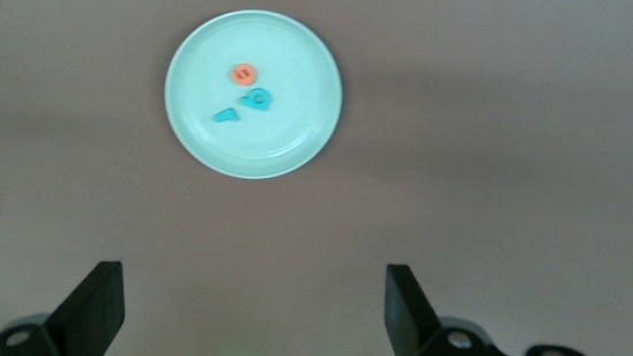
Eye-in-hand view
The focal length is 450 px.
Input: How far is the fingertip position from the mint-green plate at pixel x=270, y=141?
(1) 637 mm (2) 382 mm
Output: 2
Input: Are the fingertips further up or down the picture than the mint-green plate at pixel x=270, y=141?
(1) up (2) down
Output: 2
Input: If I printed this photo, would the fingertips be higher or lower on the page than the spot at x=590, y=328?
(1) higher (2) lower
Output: 1
